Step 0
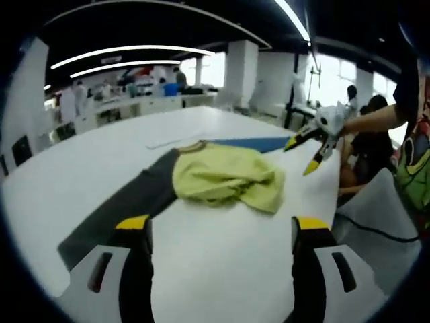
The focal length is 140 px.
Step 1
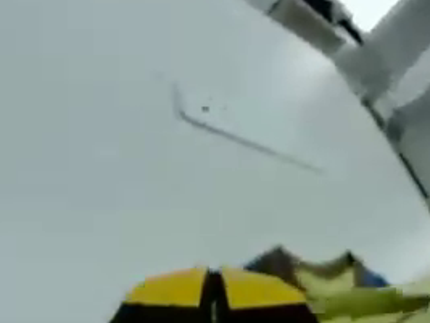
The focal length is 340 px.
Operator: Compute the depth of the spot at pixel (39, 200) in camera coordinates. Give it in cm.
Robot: 17.8 centimeters.
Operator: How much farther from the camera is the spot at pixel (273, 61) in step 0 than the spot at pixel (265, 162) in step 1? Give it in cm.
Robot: 348.6 centimeters.
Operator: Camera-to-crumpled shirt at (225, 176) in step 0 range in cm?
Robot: 32.6 centimeters.
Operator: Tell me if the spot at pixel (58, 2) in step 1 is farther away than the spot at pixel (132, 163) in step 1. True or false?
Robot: True.
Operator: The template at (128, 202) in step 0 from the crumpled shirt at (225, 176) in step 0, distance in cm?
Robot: 22.9 centimeters.
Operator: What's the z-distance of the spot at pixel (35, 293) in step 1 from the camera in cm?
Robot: 14.5 centimeters.
